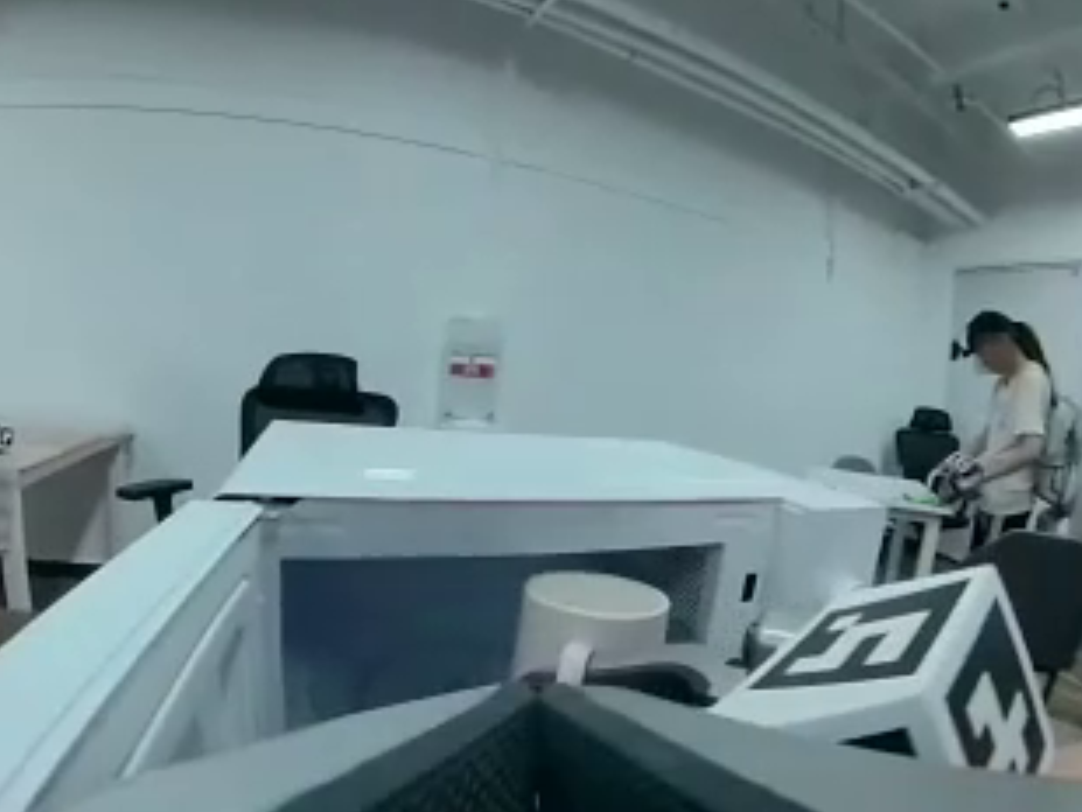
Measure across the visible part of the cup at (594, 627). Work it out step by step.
Physical size ≈ 7.5 cm
Edges: (519, 619), (662, 635)
Apparent size = √((662 − 519)² + (635 − 619)²) = 144 px
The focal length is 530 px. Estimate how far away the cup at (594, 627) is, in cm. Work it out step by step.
Distance = focal length × physical size ÷ apparent size = 530 × 7.5 ÷ 144 = 27.6 cm
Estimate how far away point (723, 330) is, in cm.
294.5
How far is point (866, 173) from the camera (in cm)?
289.6
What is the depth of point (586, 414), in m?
2.698
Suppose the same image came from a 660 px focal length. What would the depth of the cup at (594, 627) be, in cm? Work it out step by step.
Distance = focal length × physical size ÷ apparent size = 660 × 7.5 ÷ 144 = 34.4 cm
